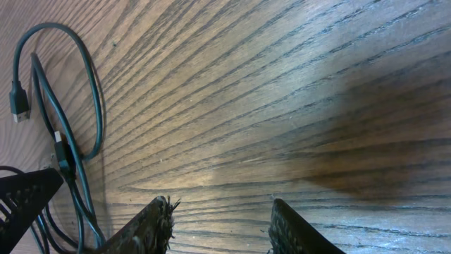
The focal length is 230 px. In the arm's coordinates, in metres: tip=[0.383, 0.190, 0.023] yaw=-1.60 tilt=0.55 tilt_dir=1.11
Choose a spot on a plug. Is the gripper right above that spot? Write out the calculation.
Plug: at (17, 94)
Going straight down, the gripper lands at: (252, 180)
Gap right in the picture ≈ -0.245 m
Gap up in the picture ≈ 0.038 m
Picture right, in the arm's axes = (cos(yaw), sin(yaw)) = (cos(-1.60), sin(-1.60)) = (-0.029, -1.000)
Picture up, in the arm's axes = (-sin(yaw), cos(yaw)) = (1.000, -0.029)
Move = gap right × picture right + gap up × picture up = -0.245 × (-0.029, -1.000) + 0.038 × (1.000, -0.029) = (0.045, 0.244) m
Target = tip + move = (0.383, 0.190) + (0.045, 0.244) = (0.428, 0.434) m
Distance to move = √(0.045² + 0.244²) = 0.248 m
Lined up (within 0.02 m)? 0.248 ≥ 0.02, so no
